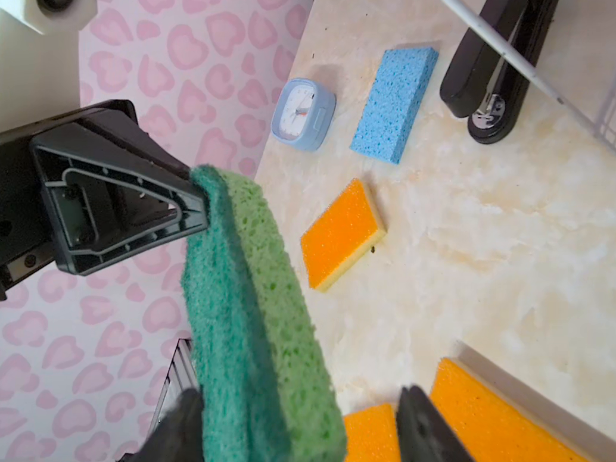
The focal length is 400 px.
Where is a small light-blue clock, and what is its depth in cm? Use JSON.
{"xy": [307, 103], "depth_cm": 55.2}
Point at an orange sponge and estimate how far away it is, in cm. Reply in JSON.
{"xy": [346, 230], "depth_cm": 43.9}
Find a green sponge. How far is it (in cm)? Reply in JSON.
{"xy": [274, 441], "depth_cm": 9.1}
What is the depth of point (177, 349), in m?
0.800
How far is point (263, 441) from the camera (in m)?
0.092
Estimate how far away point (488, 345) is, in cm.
29.7
